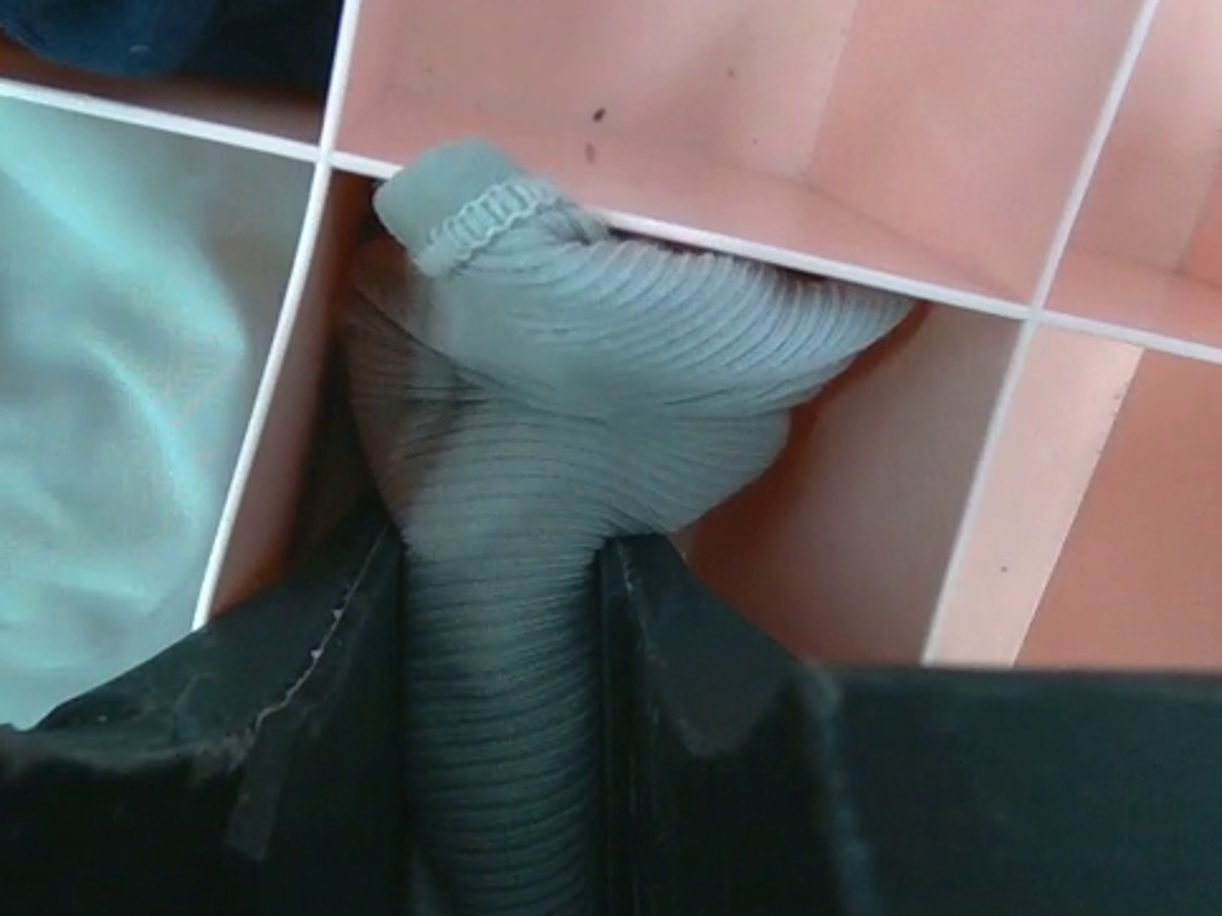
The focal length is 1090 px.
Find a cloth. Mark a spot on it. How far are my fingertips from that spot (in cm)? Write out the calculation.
Where the fingertips would meet: pixel (509, 505), depth ≈ 14.9 cm
Cloth: pixel (583, 365), depth ≈ 11.0 cm
Ahead = object depth - fingertip depth = 11.0 - 14.9 = -3.9 cm
Right of the fingertips ≈ 0.9 cm
Down from the fingertips ≈ -1.9 cm
Straight-line distance = √(ahead² + right² + down²) = √((-3.9)² + 0.9² + (-1.9)²) = 4.4 cm
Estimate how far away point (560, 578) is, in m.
0.113
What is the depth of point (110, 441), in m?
0.137
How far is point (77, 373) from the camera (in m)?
0.138
